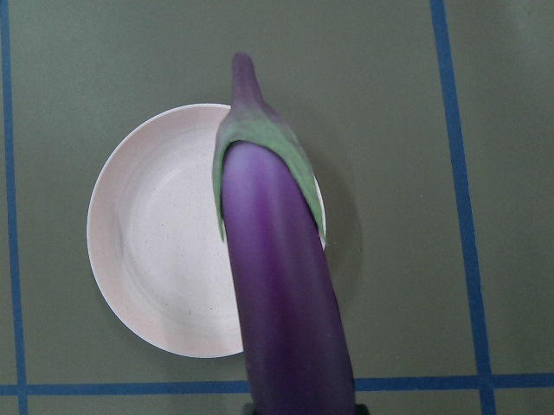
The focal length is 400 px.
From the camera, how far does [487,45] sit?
30.6 centimetres

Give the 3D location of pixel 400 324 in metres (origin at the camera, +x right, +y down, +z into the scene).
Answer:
(0.095, 0.089, 0.311)

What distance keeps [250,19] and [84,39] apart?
165mm

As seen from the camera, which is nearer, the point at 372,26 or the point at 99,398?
the point at 372,26

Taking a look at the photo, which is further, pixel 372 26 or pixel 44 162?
pixel 44 162

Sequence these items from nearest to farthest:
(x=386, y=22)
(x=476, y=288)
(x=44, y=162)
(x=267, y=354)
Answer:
(x=267, y=354)
(x=476, y=288)
(x=386, y=22)
(x=44, y=162)

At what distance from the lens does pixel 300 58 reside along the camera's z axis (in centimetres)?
33.7

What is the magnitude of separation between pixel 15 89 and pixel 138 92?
0.137 metres

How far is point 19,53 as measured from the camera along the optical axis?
15.70 inches

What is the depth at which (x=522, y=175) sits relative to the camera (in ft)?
0.974

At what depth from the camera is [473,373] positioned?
29.8 centimetres

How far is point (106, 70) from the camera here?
377mm

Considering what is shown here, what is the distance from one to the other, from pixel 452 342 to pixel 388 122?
0.578 feet

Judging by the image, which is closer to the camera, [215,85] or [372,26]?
[372,26]

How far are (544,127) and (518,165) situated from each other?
0.033m

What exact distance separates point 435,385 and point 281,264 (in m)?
0.231

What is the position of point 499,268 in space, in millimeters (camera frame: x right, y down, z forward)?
(165, 44, 298)

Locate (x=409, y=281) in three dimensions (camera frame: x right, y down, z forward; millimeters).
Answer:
(103, 56, 311)

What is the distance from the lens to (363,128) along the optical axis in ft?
1.061

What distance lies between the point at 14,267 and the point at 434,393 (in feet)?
1.289

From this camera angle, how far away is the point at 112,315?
36.5 centimetres

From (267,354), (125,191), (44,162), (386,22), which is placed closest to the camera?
(267,354)

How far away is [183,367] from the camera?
348 mm
